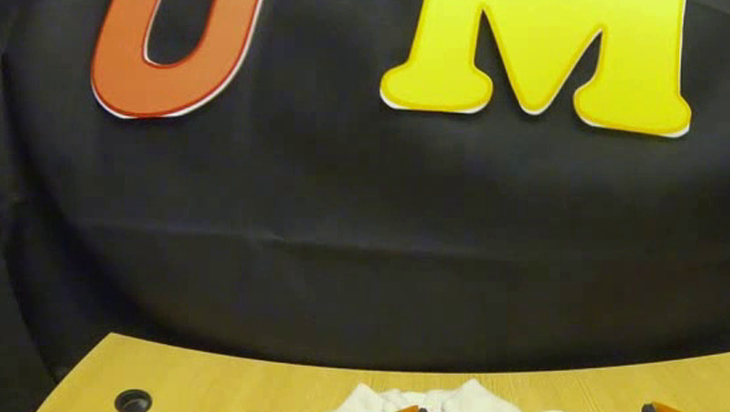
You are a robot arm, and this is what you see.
1. If I drew a straight line from point column 554, row 104 to point column 329, row 384, how long would it be in cm?
42
2. So how far away from us is point column 425, row 297 in this picture in cm?
45
3. What's the depth to point column 402, row 81 in cm?
41
4. Seen from the camera, which is farther off, point column 341, row 243 or point column 526, row 121?
point column 341, row 243
